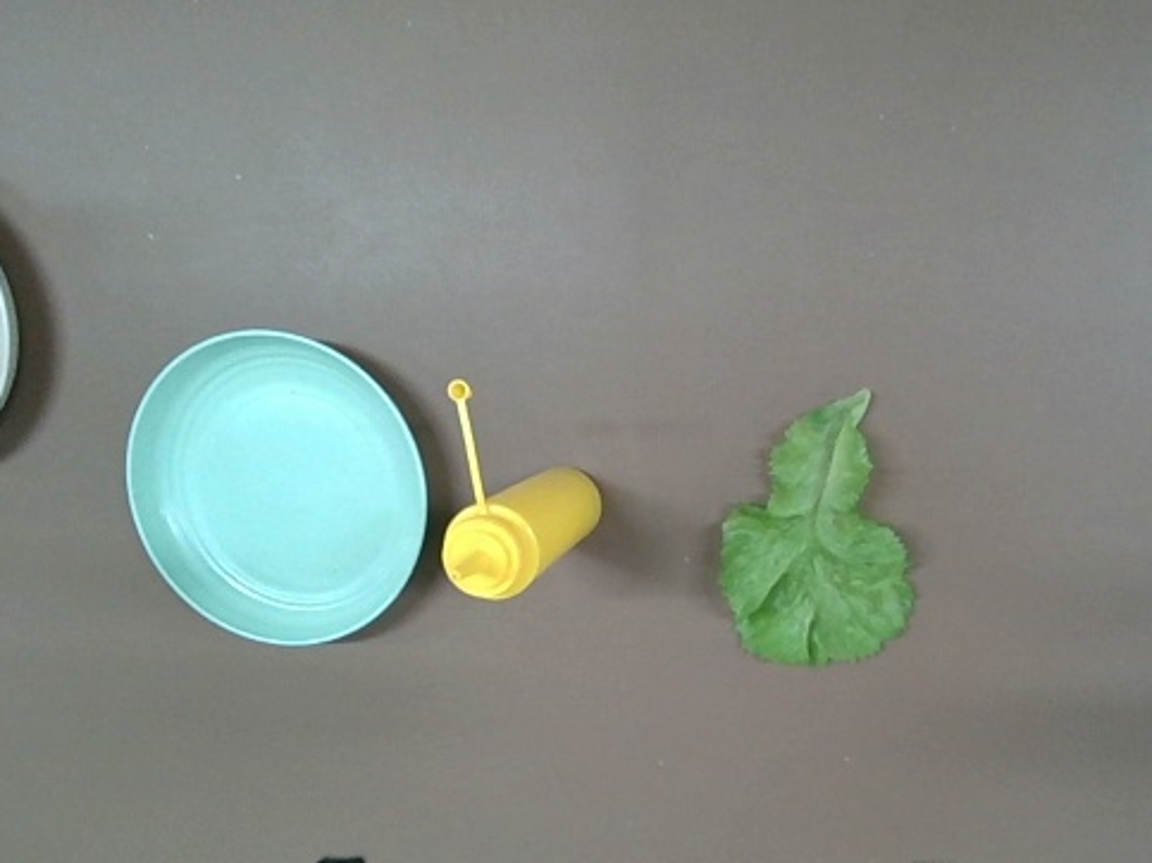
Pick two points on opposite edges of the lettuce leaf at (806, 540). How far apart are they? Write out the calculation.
Physical size: about 14.4 cm
Edge pixels: (782, 437), (836, 661)
Apparent size = sqrt((836 - 782)^2 + (661 - 437)^2) = 230 px
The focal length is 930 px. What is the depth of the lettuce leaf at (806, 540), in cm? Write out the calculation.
Distance from the camera = focal length * physical size / apparent size = 930 * 14.4 / 230 = 58.2 cm
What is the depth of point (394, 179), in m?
0.548
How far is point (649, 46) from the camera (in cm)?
51.6
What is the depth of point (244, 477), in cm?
59.4
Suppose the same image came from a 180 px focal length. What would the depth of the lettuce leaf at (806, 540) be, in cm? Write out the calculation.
Distance from the camera = focal length * physical size / apparent size = 180 * 14.4 / 230 = 11.3 cm
